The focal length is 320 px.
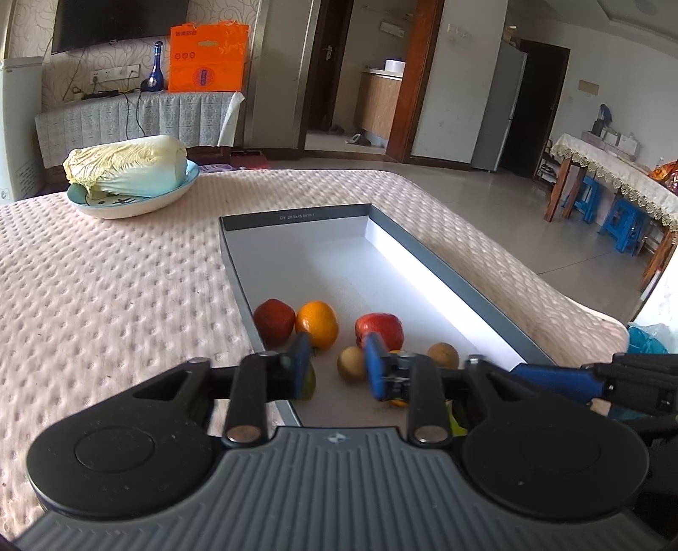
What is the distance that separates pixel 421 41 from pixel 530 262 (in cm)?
194.0

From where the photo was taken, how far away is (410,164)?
2698 millimetres

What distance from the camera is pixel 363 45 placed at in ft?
9.569

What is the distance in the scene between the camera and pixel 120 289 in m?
0.236

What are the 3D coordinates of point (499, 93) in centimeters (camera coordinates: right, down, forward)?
(165.1, -176.6, 257.2)

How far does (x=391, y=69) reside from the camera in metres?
2.743

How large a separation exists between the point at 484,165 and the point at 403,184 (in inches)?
122.10

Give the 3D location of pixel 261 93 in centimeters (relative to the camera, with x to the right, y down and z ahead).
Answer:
(-50.0, -112.9, 180.6)

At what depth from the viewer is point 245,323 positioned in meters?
0.220

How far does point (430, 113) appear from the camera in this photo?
2.437 metres

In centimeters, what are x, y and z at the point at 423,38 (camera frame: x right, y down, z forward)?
(70.0, -185.5, 202.6)

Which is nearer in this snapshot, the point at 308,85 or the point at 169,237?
the point at 169,237

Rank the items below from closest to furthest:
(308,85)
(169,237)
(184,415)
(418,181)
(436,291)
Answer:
(184,415)
(436,291)
(169,237)
(308,85)
(418,181)

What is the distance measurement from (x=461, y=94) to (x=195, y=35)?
7.469ft

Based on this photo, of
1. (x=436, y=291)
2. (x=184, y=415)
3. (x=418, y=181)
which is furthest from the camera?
(x=418, y=181)

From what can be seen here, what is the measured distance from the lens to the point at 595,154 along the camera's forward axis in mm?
1626

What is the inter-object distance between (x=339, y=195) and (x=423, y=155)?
2508 millimetres

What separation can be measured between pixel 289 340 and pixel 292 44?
2.118m

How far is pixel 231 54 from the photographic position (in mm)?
1265

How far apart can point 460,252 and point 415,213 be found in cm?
10.8

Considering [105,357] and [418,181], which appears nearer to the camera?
[105,357]

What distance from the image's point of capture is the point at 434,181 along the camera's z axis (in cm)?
243.9

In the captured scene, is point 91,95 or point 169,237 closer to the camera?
point 169,237
